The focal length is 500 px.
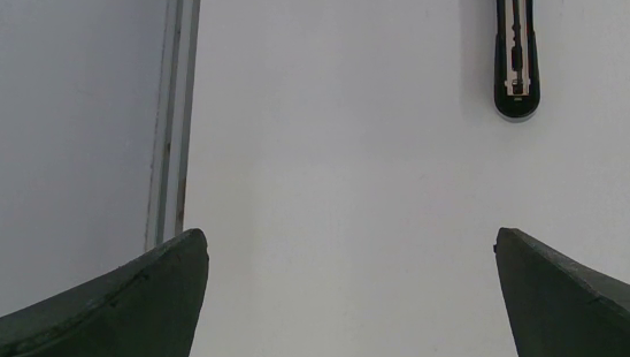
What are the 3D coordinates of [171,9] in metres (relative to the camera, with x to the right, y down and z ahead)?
(-0.129, -0.153, 0.466)

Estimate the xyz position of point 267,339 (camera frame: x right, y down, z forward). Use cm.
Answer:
(-3.3, 11.2, 35.0)

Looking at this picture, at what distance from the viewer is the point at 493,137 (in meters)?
0.324

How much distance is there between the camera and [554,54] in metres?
0.321

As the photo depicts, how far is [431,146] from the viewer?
337 mm

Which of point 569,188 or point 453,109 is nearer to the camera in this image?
point 569,188

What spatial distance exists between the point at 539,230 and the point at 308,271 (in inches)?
6.18

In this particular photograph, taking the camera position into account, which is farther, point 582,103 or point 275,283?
point 275,283

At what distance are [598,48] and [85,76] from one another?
1.225ft

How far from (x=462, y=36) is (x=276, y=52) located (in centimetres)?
14.5

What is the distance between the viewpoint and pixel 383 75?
361 millimetres

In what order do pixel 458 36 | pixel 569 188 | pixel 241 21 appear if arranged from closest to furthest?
pixel 569 188 < pixel 458 36 < pixel 241 21

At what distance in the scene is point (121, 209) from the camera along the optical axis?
0.426 m

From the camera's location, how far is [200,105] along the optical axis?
41.3cm

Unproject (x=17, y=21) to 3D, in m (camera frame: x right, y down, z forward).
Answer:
(-0.197, -0.105, 0.348)

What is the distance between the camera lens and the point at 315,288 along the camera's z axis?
1.133ft

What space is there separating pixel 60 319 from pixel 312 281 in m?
0.270

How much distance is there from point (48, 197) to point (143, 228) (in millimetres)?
94

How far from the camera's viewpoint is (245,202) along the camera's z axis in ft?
1.244

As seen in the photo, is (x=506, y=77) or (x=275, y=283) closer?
(x=506, y=77)

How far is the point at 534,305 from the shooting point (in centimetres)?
11.5

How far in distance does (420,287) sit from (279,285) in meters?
0.100

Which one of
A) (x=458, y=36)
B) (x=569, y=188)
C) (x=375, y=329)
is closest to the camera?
(x=569, y=188)
